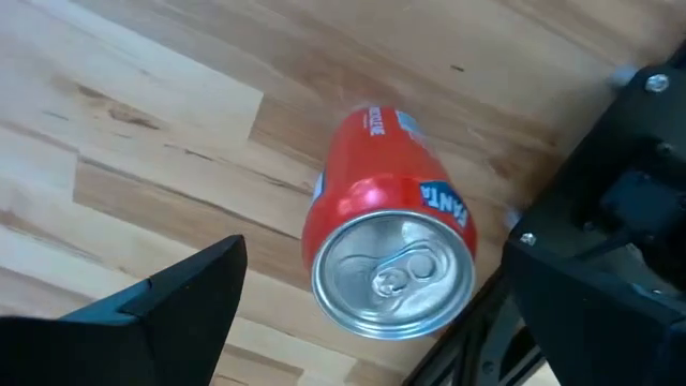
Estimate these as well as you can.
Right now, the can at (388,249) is 1cm from the gripper tips.
